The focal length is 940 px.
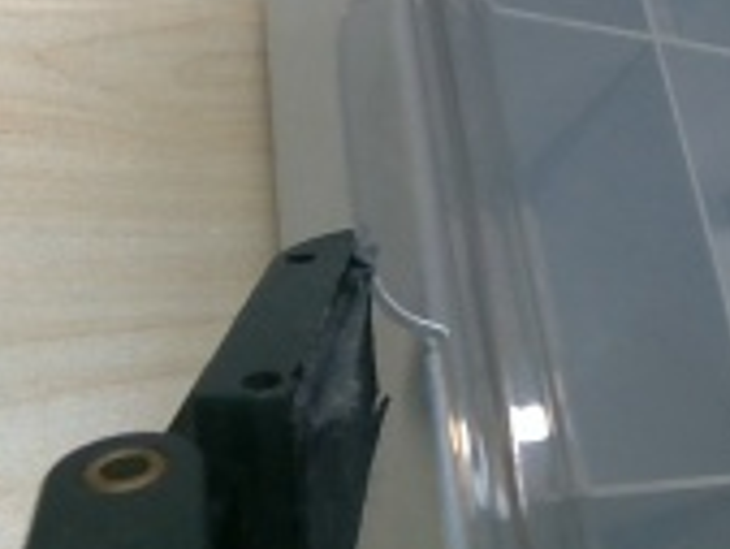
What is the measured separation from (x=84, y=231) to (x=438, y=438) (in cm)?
11.4

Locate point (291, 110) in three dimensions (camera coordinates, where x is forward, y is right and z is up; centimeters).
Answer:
(17.6, -1.3, 3.0)

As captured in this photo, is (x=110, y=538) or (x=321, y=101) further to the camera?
(x=321, y=101)

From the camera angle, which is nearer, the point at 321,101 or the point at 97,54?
the point at 321,101

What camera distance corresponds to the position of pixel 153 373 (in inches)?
6.80

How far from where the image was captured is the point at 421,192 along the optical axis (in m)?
0.091

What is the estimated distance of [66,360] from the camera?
0.554 ft

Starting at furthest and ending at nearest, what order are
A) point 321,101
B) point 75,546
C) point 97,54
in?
1. point 97,54
2. point 321,101
3. point 75,546

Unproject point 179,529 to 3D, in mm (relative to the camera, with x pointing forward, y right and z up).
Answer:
(63, -12, -16)

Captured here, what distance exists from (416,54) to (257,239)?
0.098 m

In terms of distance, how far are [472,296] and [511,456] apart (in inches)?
0.59

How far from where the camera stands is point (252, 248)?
18.8cm

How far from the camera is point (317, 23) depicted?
0.502ft

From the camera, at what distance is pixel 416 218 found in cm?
9.0

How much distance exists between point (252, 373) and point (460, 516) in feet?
0.069

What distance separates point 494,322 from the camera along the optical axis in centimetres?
8.5

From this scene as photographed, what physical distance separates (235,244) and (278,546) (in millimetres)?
118

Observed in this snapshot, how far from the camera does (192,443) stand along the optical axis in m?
0.072

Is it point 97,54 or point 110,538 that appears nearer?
point 110,538

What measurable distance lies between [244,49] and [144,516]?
155mm

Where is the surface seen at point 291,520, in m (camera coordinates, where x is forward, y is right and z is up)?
(0.073, -0.005, -0.019)

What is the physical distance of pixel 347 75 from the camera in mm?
124

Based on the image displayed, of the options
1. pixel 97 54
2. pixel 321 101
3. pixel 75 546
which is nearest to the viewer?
pixel 75 546
